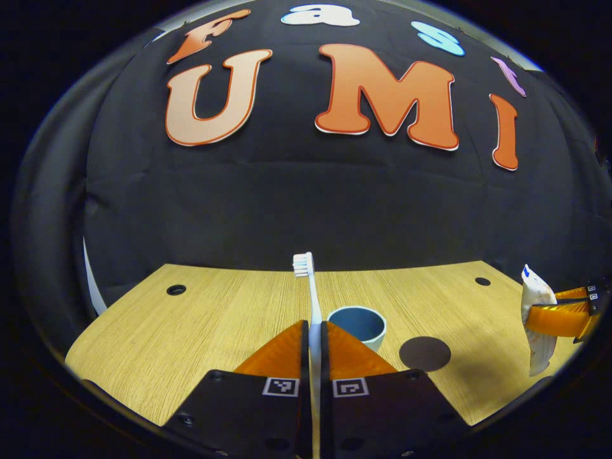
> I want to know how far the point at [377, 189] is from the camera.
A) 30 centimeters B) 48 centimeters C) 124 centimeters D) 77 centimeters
B) 48 centimeters
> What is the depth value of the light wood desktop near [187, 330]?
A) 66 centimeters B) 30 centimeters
B) 30 centimeters
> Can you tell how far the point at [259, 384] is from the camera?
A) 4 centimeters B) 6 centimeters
B) 6 centimeters
